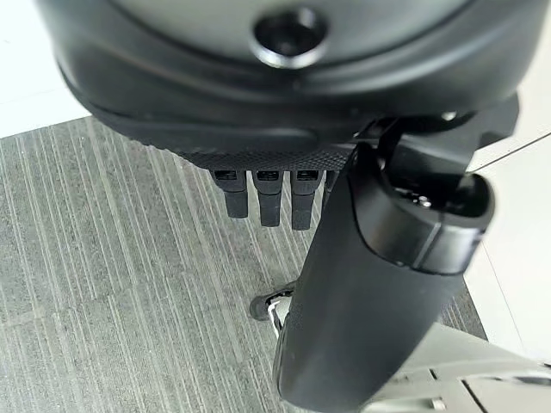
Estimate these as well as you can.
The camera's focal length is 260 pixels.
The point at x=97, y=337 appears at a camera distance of 53 centimeters.
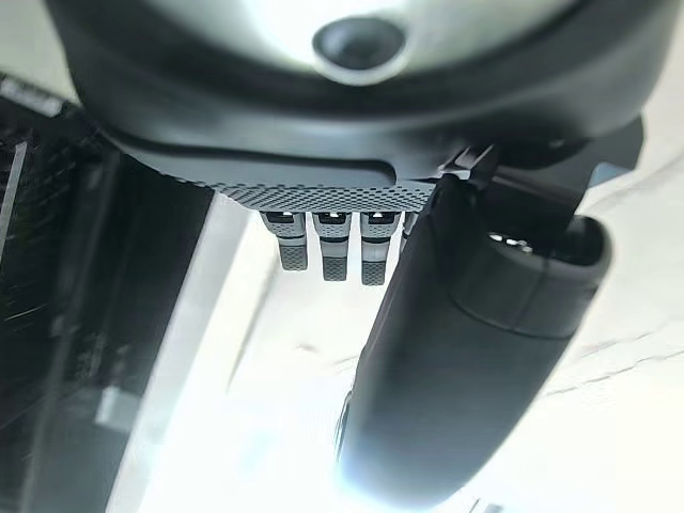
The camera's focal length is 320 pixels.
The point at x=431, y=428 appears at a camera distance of 7 centimeters.
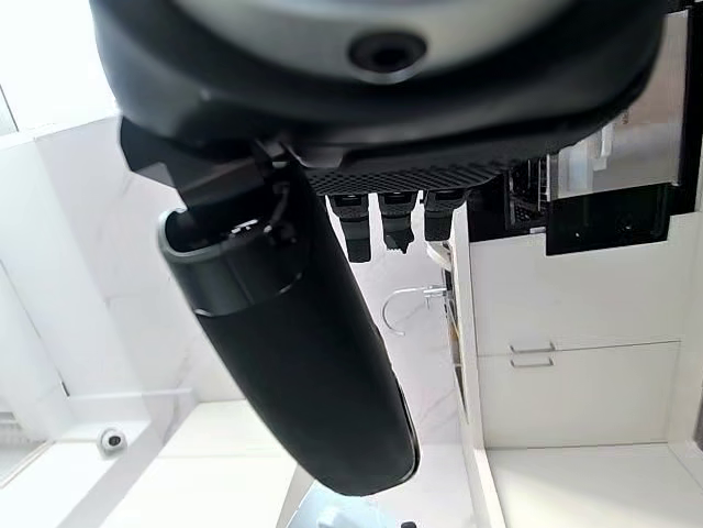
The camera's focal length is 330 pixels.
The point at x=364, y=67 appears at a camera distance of 4 centimeters.
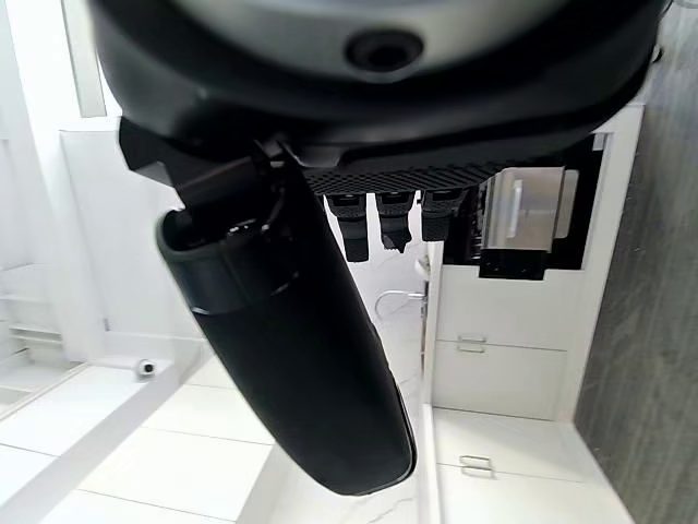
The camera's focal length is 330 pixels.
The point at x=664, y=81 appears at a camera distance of 111 centimeters.
